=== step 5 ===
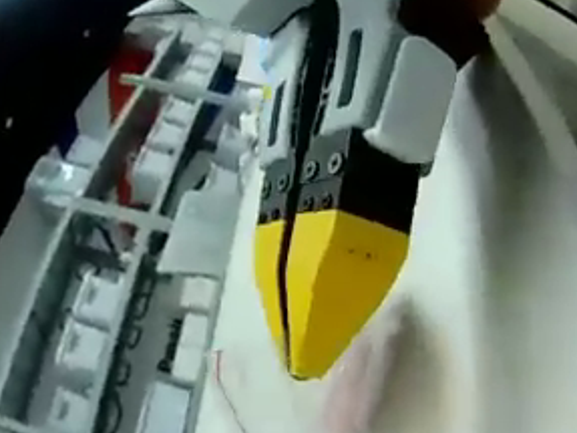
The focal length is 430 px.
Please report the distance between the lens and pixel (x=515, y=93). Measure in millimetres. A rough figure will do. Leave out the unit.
148
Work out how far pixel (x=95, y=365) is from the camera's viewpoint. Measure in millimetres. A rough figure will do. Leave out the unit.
2050
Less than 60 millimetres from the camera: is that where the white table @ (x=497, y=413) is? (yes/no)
No.
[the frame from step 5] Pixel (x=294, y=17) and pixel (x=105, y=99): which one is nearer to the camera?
pixel (x=294, y=17)
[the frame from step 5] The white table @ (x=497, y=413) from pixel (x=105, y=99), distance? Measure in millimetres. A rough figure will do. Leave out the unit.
4717
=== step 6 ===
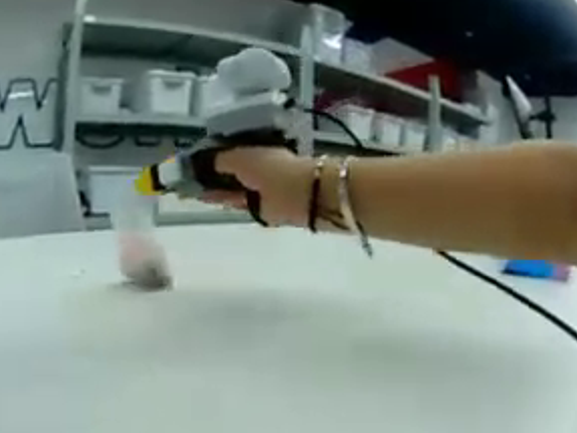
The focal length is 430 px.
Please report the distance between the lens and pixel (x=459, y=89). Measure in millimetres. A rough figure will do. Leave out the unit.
4584
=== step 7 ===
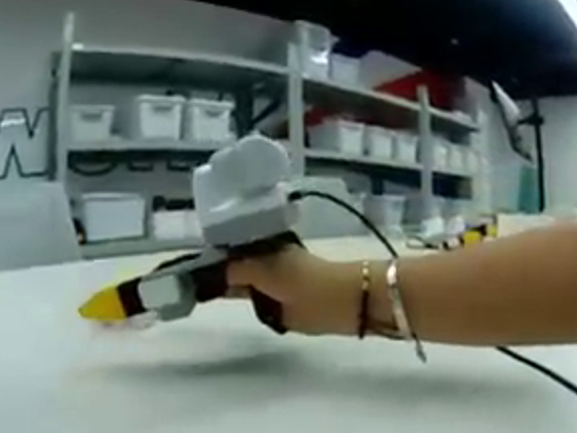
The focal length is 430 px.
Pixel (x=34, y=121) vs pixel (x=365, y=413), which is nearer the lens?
pixel (x=365, y=413)
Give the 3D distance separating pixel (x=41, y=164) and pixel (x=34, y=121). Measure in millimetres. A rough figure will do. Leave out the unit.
291
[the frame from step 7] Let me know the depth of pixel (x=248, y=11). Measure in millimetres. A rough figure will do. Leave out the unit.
3418
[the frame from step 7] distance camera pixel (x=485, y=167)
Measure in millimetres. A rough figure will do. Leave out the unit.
4288
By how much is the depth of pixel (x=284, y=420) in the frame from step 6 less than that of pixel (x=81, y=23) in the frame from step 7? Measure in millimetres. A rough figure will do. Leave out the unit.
2381
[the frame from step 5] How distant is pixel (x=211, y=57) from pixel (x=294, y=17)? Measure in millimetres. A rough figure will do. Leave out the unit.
4100
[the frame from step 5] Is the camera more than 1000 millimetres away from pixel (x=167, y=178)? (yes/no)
Yes.
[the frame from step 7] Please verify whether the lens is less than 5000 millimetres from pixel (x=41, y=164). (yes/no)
Yes.
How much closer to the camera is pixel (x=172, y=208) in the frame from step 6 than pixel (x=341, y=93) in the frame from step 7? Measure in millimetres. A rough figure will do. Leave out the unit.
624
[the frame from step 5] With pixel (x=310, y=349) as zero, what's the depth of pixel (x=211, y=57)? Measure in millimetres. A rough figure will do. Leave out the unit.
3794
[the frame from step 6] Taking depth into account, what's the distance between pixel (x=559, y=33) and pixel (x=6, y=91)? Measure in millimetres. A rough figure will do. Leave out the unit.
4803
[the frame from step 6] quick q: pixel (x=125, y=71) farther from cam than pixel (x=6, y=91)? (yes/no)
Yes.
